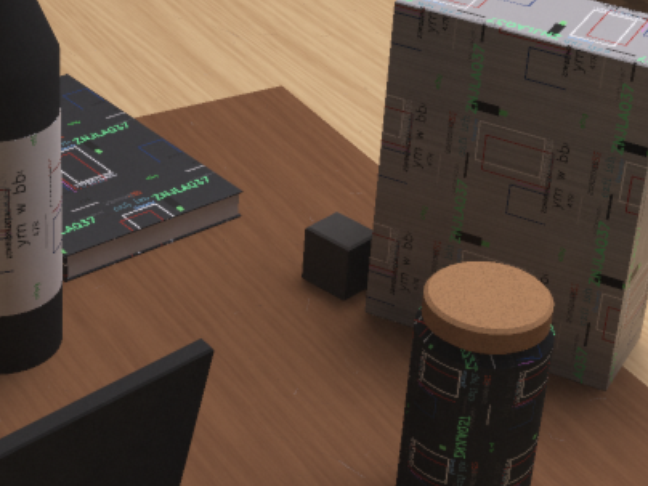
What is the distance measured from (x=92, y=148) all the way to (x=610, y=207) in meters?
0.384

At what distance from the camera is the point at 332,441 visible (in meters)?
0.999

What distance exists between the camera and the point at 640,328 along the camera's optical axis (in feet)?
3.601

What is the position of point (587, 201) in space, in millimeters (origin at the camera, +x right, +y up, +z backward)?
(144, 23, -1004)

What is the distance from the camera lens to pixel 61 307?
3.445ft

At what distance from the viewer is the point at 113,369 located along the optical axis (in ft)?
3.417

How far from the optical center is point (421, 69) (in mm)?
1013

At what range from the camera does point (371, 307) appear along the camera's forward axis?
1.105 m

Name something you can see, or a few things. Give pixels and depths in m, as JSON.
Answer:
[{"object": "box", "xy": [530, 153], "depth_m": 1.006}, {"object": "block", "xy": [337, 255], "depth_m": 1.105}]

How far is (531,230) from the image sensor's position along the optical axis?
1.028 metres

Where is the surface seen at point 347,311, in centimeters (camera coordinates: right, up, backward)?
(1.4, -4.2, -110.8)

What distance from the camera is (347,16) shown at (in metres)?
1.472
